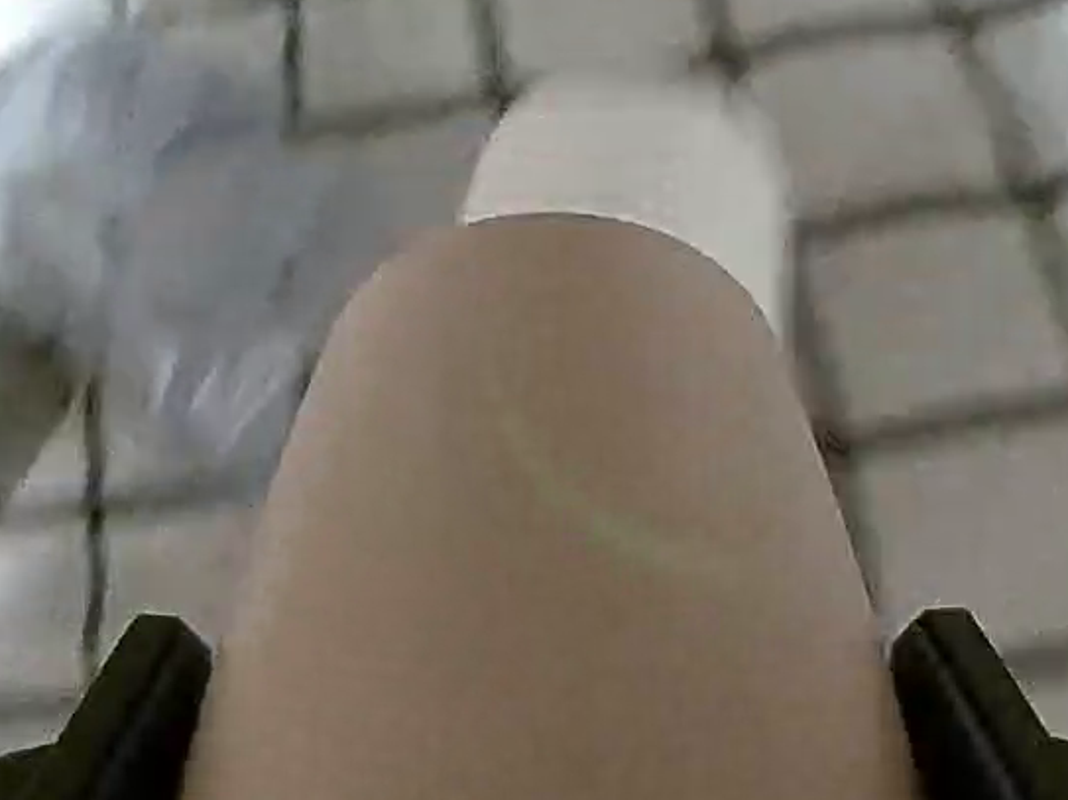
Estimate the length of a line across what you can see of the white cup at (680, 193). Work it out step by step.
Actual span ≈ 6.2 cm
Opposite edges: (504, 116), (788, 241)
Span in pixels = sqrt((788 - 504)^2 + (241 - 116)^2) = 310 px
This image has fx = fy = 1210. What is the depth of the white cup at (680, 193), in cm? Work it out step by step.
Depth = focal length * actual span / span in pixels = 1210 * 6.2 / 310 = 24.2 cm
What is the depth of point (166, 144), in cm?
24.5
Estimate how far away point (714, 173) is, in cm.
22.5
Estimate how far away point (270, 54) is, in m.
0.336
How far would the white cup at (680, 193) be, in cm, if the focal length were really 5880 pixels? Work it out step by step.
Depth = focal length * actual span / span in pixels = 5880 * 6.2 / 310 = 117.6 cm
